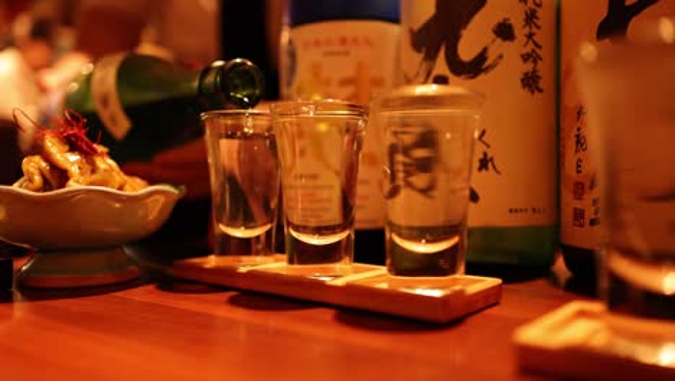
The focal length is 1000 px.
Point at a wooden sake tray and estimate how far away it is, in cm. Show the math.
Pixel: (354, 287)
Opposite edges: (172, 267), (498, 302)
Size in the image = √((498 − 172)² + (302 − 267)²) = 328 px
Real size ≈ 16.5 cm
Depth = focal length × real size / size in the image = 1000 × 16.5 / 328 = 50.3 cm
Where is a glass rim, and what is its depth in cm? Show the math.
Pixel: (318, 107)
Opposite edges: (270, 107), (368, 108)
Size in the image = √((368 − 270)² + (108 − 107)²) = 98 px
Real size ≈ 5.3 cm
Depth = focal length × real size / size in the image = 1000 × 5.3 / 98 = 54.1 cm
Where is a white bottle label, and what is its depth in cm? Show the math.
Pixel: (348, 80)
Opposite edges: (333, 20), (380, 227)
Size in the image = √((380 − 333)² + (227 − 20)²) = 212 px
Real size ≈ 14.2 cm
Depth = focal length × real size / size in the image = 1000 × 14.2 / 212 = 67.0 cm
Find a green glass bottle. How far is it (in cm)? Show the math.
Pixel: (156, 100)
Opposite edges: (65, 107), (263, 84)
Size in the image = √((263 − 65)² + (107 − 84)²) = 199 px
Real size ≈ 15.0 cm
Depth = focal length × real size / size in the image = 1000 × 15.0 / 199 = 75.4 cm
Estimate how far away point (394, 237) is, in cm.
50.4
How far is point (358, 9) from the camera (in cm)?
66.7
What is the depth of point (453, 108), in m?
0.49
